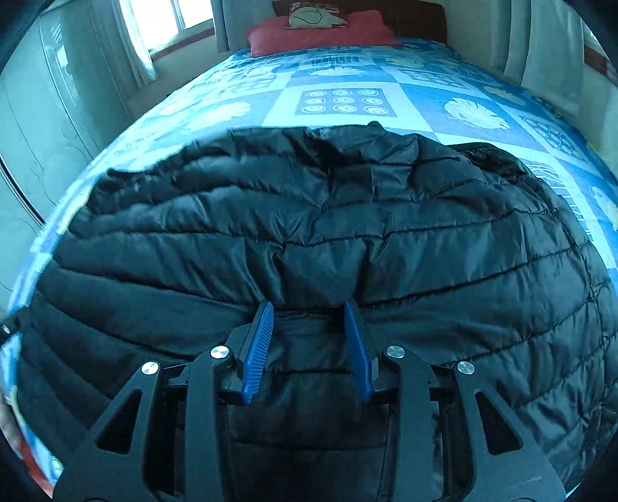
| the surface at (238, 197) distance from lens | 152 mm. |
| 3D distance between the surface at (194, 262) and the surface at (450, 253) | 155 mm. |
| which farther the surface at (307, 55) or the surface at (450, 253) | The surface at (307, 55). |
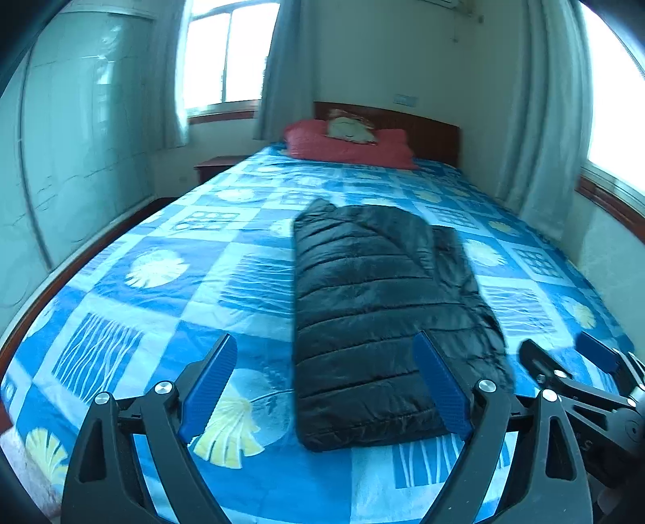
| the surface at (469, 96) distance from lens | 1272 mm. |
| 3D distance between the surface at (409, 173) and the surface at (204, 373) | 1396 mm. |
| which farther the surface at (488, 356) or the surface at (290, 308) | The surface at (290, 308). |
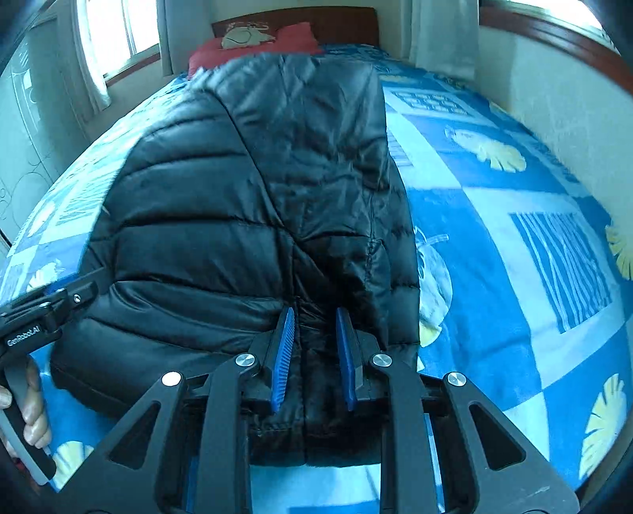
| the surface at (356, 211) distance from lens | 124 mm. |
| 3D distance between the surface at (291, 137) and the surface at (356, 211) | 62 mm. |
| which farther the surface at (146, 275) or the surface at (327, 101) | The surface at (327, 101). |
